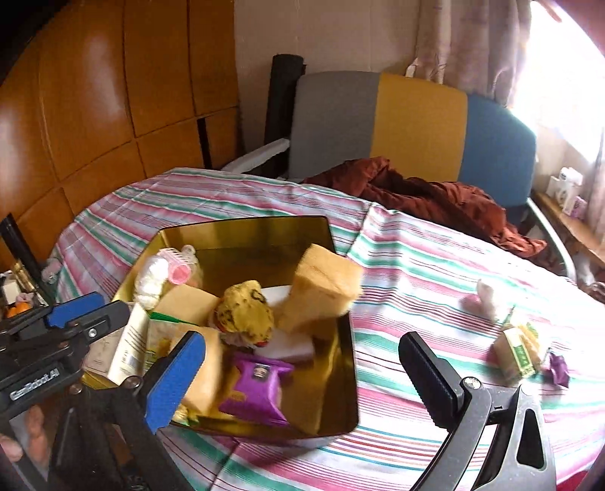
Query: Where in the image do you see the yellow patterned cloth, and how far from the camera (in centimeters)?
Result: (246, 310), 19.6 cm
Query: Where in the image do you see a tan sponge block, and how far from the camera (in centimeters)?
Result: (321, 291), 18.5 cm
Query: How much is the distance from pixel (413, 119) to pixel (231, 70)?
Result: About 113.3 cm
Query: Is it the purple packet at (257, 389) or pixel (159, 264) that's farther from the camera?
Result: Pixel (159, 264)
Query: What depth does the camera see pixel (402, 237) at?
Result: About 38.1 cm
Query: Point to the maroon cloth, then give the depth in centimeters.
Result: (435, 196), 50.6 cm
